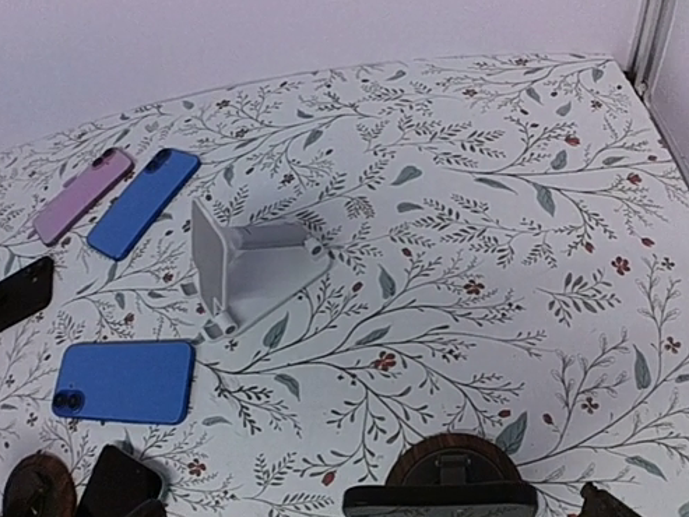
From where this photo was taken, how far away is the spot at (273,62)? 56.0 cm
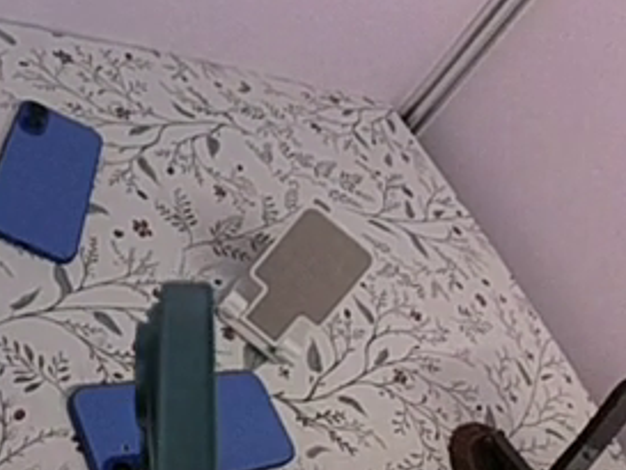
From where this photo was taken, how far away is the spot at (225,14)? 75.9 cm
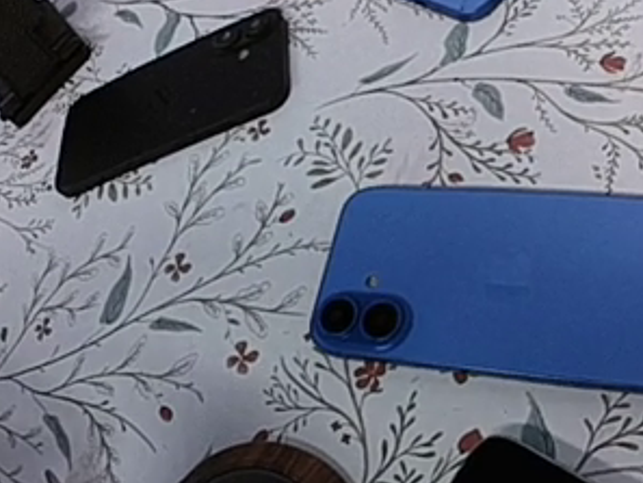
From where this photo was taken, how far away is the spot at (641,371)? 21.9 cm
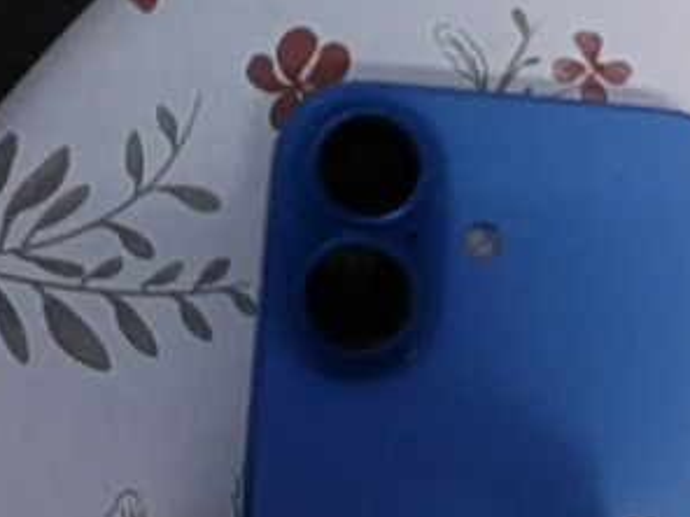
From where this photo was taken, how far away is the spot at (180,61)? 11.8 cm
